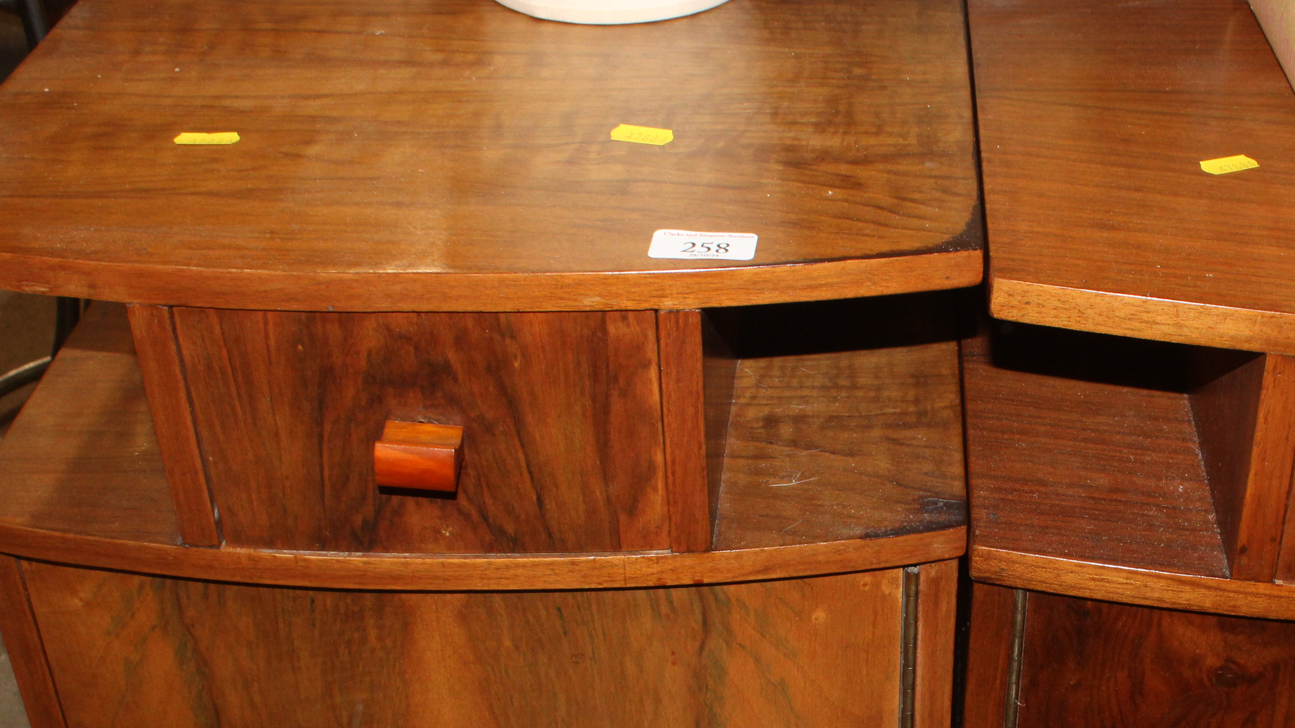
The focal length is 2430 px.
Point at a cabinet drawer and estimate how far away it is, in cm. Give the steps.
Pixel: (414, 376)
Edge pixels: (146, 376), (658, 449)
Size in pixels = √((658 − 146)² + (449 − 376)²) = 517 px
True size ≈ 19.3 cm
Distance from the camera = focal length × true size ÷ size in pixels = 2430 × 19.3 ÷ 517 = 90.7 cm
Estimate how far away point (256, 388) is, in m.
0.90
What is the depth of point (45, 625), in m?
0.97
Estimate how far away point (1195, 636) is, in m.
0.98
